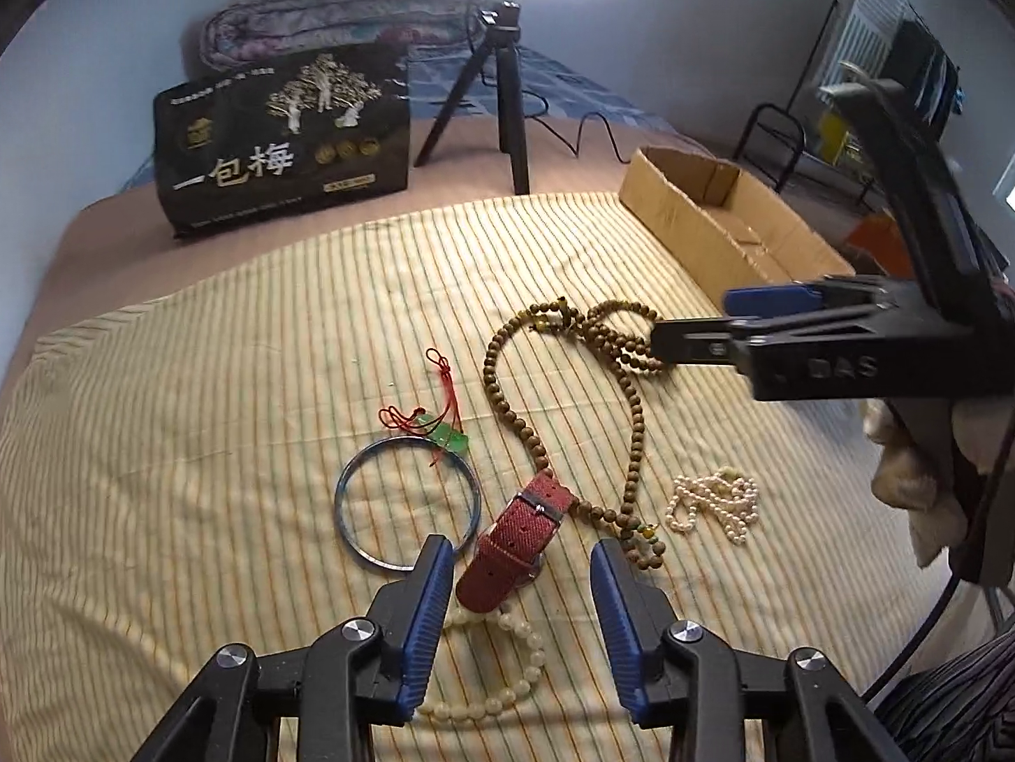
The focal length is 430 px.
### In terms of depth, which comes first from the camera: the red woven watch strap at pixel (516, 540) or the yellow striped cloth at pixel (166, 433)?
The red woven watch strap.

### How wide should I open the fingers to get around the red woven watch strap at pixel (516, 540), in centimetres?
2.1 cm.

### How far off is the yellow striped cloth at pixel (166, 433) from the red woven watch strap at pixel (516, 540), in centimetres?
21.5 cm.

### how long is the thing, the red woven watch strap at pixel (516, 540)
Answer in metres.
0.065 m.

